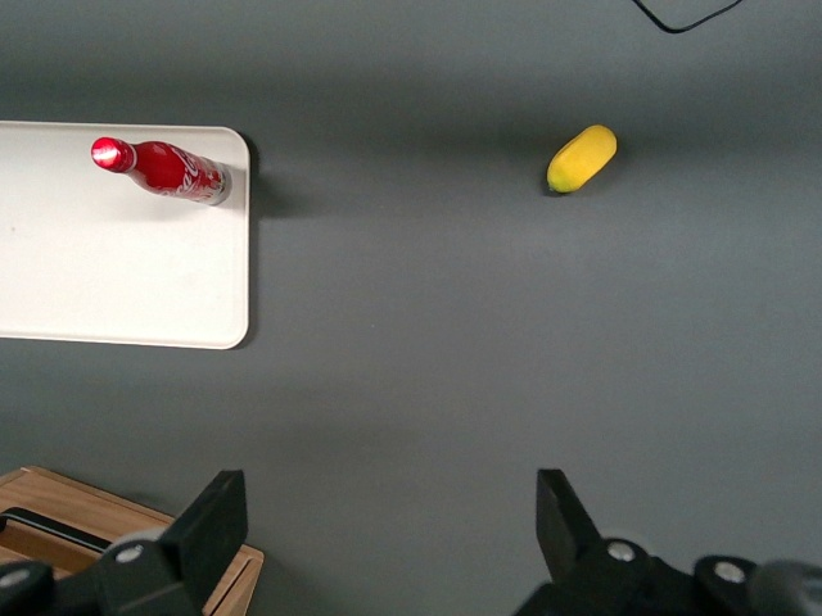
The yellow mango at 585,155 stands five centimetres high.
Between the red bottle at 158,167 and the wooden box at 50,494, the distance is forty-four centimetres.
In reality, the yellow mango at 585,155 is four centimetres wide.
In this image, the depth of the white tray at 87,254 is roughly sixty-one centimetres.
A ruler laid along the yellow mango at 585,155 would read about nine centimetres.
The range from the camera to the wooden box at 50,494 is sixty centimetres.
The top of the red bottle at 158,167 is nineteen centimetres above the table.
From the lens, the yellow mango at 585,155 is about fifty-three centimetres away.
